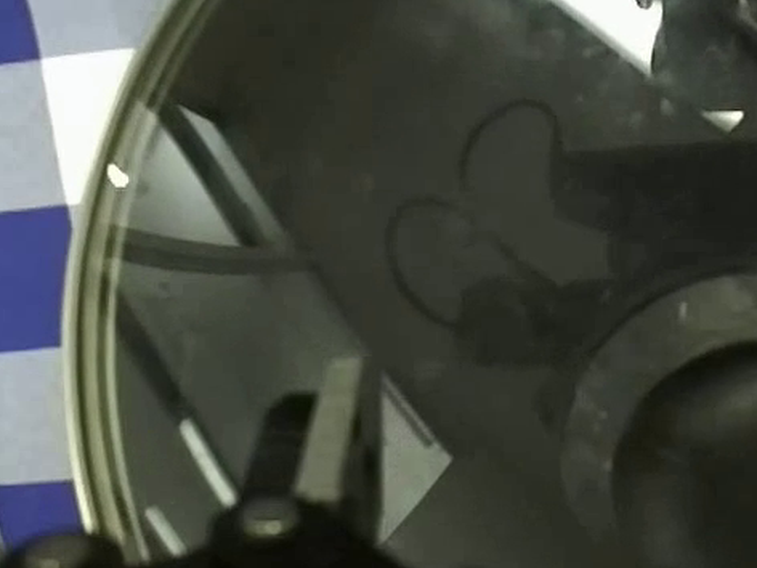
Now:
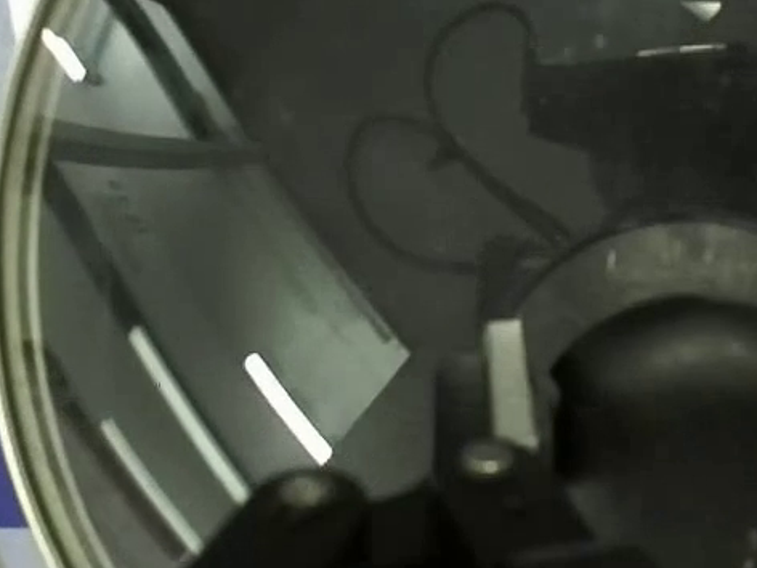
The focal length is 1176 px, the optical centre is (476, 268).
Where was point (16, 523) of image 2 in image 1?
out of view
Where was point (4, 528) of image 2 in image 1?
out of view
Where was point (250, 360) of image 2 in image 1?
hidden
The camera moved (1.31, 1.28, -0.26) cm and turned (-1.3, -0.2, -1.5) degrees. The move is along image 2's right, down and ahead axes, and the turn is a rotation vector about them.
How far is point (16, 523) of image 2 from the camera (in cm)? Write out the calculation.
Same point in image 1: out of view, so can't triangulate
Depth ≈ 35.3 cm
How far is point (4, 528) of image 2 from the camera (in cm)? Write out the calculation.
Same point in image 1: out of view, so can't triangulate
Depth ≈ 35.6 cm
